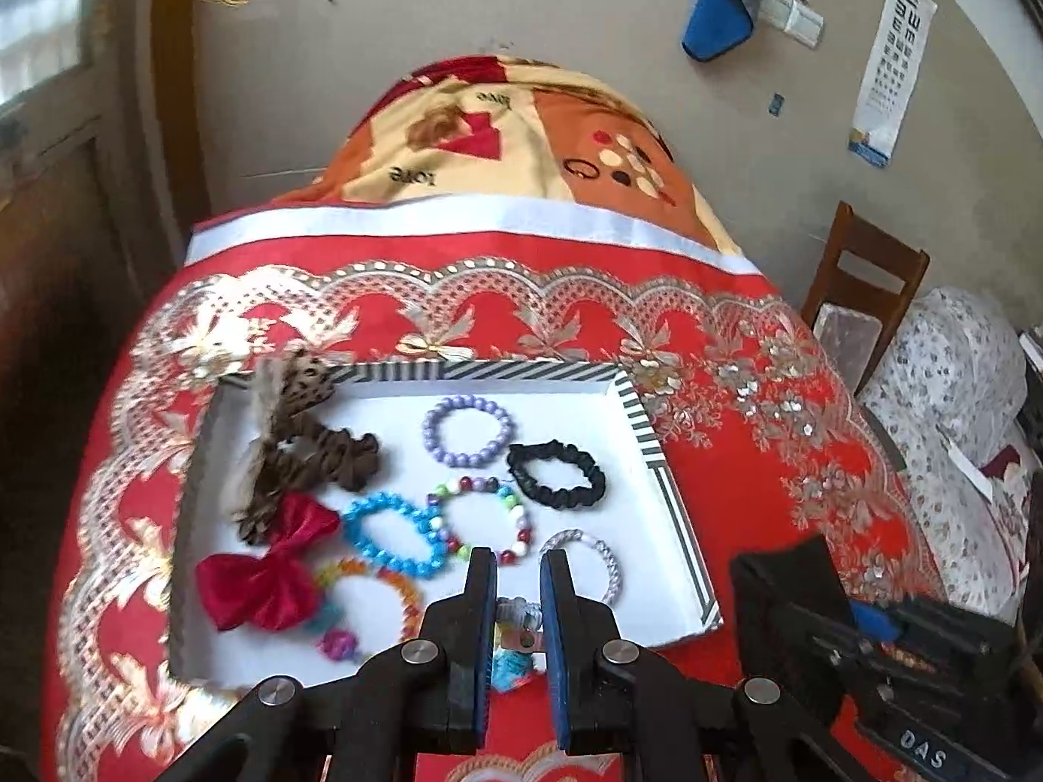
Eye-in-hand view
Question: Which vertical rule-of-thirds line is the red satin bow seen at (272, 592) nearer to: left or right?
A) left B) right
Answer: A) left

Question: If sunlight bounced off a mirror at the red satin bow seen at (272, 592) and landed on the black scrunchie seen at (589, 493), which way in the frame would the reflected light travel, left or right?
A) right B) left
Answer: A) right

